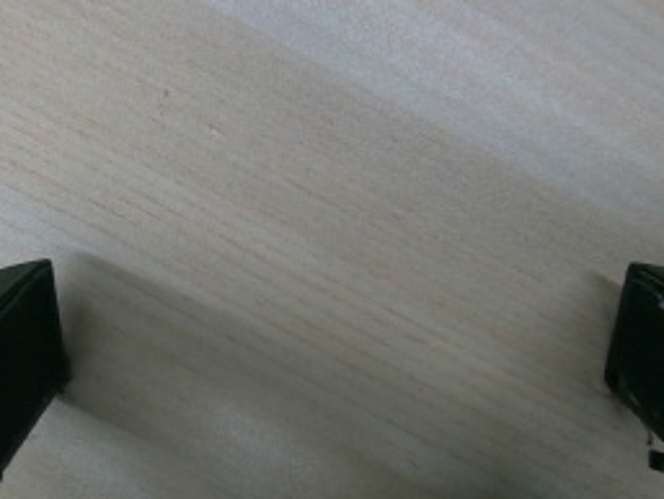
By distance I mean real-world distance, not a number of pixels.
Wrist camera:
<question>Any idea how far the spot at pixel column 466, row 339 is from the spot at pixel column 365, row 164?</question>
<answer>roughly 3 centimetres</answer>
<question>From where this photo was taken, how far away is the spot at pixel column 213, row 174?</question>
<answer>I'd estimate 9 centimetres.</answer>
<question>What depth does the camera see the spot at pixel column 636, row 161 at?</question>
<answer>That's 10 centimetres.</answer>
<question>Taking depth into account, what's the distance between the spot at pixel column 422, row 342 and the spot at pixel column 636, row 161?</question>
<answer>I get 5 centimetres.</answer>
